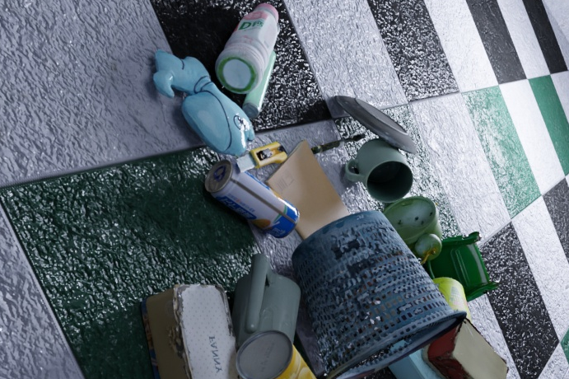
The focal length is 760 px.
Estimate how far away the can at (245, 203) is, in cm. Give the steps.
Edge pixels: (209, 169), (294, 228)
Actual size ≈ 14.0 cm
Apparent size = sqrt((294 - 209)^2 + (228 - 169)^2) = 103 px
Depth = focal length * actual size / apparent size = 760 * 14.0 / 103 = 103.3 cm
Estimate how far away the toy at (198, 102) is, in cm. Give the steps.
Edge pixels: (157, 50), (246, 151)
Actual size ≈ 17.9 cm
Apparent size = sqrt((246 - 157)^2 + (151 - 50)^2) = 135 px
Depth = focal length * actual size / apparent size = 760 * 17.9 / 135 = 100.8 cm
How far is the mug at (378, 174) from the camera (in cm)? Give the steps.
Edge pixels: (356, 153), (410, 190)
Actual size ≈ 11.4 cm
Apparent size = sqrt((410 - 356)^2 + (190 - 153)^2) = 65 px
Depth = focal length * actual size / apparent size = 760 * 11.4 / 65 = 133.3 cm
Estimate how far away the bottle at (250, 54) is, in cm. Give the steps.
Edge pixels: (274, 7), (225, 88)
Actual size ≈ 14.3 cm
Apparent size = sqrt((274 - 225)^2 + (88 - 7)^2) = 95 px
Depth = focal length * actual size / apparent size = 760 * 14.3 / 95 = 114.4 cm
